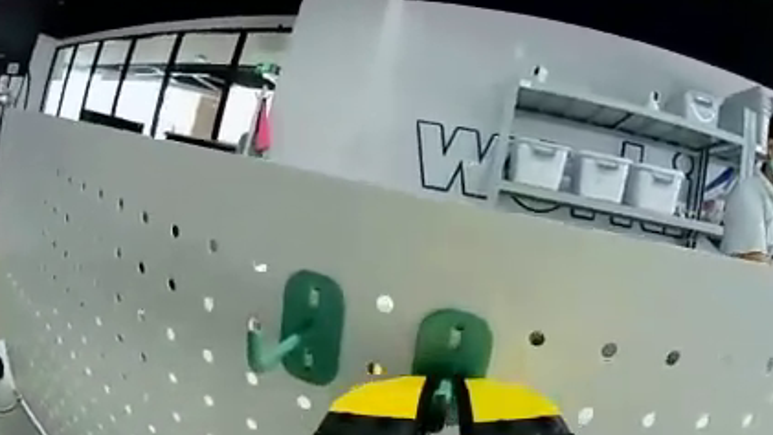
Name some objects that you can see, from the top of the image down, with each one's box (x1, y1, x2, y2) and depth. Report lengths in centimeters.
metal shelf rack: [487, 81, 758, 246]; 215.9 cm
white storage bin: [667, 92, 722, 127]; 200.7 cm
white storage bin: [510, 138, 569, 191]; 197.8 cm
white storage bin: [577, 151, 633, 202]; 195.5 cm
white storage bin: [624, 163, 685, 215]; 192.2 cm

